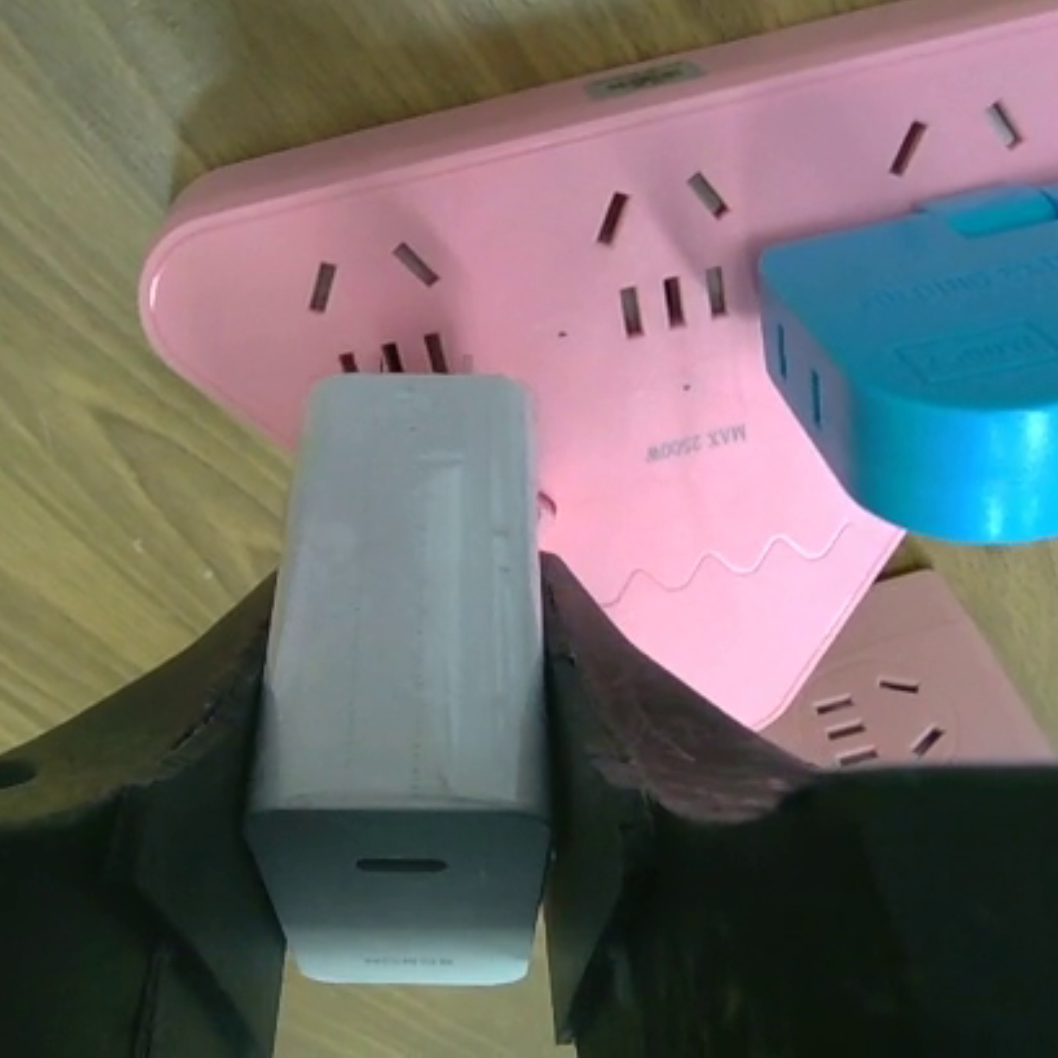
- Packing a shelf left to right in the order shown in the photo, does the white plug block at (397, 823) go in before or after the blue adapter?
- before
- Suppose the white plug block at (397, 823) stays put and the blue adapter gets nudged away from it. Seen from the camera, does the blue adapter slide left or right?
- right
